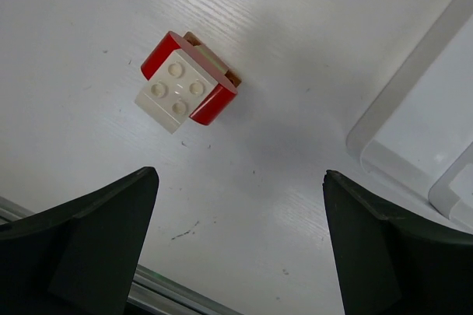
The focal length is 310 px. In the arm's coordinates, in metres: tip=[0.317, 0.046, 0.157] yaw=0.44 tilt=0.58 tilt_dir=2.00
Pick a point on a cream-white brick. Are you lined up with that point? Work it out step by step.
Cream-white brick: pixel (173, 95)
Going straight down, the gripper lands at: (242, 112)
Error right in the picture: about -0.039 m
Error up in the picture: about 0.033 m
Picture right, in the arm's axes = (cos(yaw), sin(yaw)) = (cos(0.44), sin(0.44)) = (0.905, 0.426)
Picture up, in the arm's axes = (-sin(yaw), cos(yaw)) = (-0.426, 0.905)
Move = error right * picture right + error up * picture up = -0.039 * (0.905, 0.426) + 0.033 * (-0.426, 0.905) = (-0.049, 0.013) m
Target = tip + move = (0.317, 0.046) + (-0.049, 0.013) = (0.268, 0.059) m
Distance to move = sqrt((-0.049)^2 + 0.013^2) = 0.051 m
Lined up (within 0.02 m)? 0.051 >= 0.02, so no
